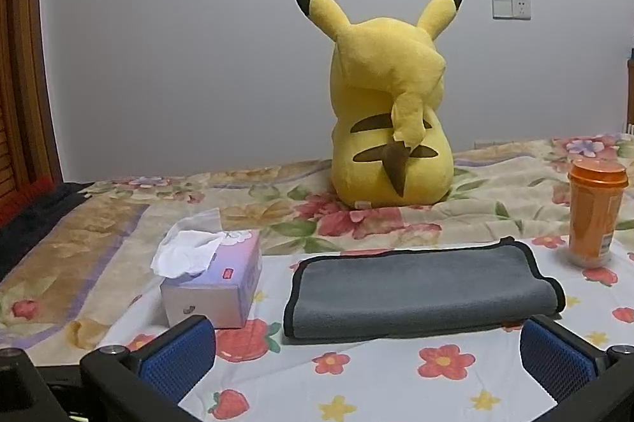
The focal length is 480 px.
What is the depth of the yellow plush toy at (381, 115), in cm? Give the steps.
Physical size ≈ 35.6 cm
Endpoints: (379, 18), (383, 205)
Size in the image = √((383 − 379)² + (205 − 18)²) = 187 px
Distance from the camera = focal length × physical size / size in the image = 480 × 35.6 / 187 = 91.4 cm
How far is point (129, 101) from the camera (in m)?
1.749
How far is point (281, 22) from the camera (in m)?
1.721
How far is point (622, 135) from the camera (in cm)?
119.3
